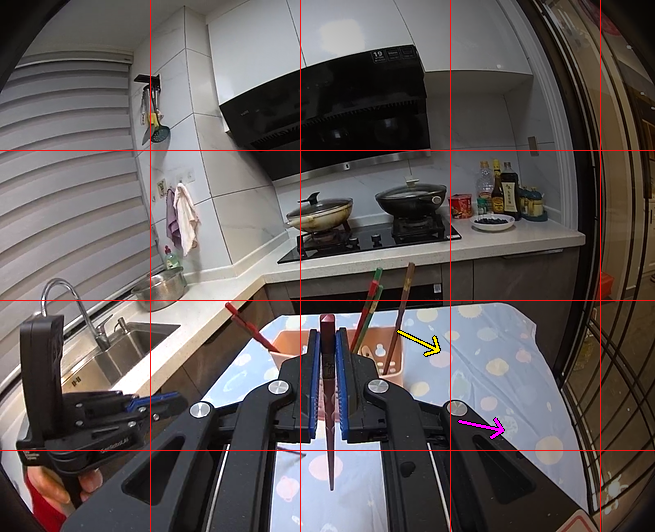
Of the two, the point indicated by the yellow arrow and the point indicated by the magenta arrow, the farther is the point indicated by the yellow arrow.
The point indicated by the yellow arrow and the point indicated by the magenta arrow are 225 millimetres apart.
